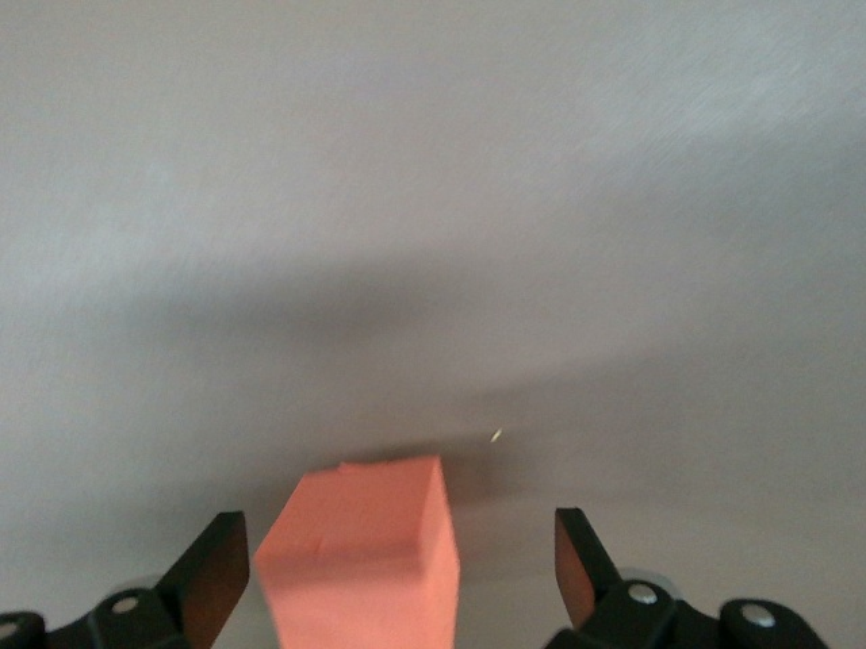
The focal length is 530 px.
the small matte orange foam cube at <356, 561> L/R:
Left
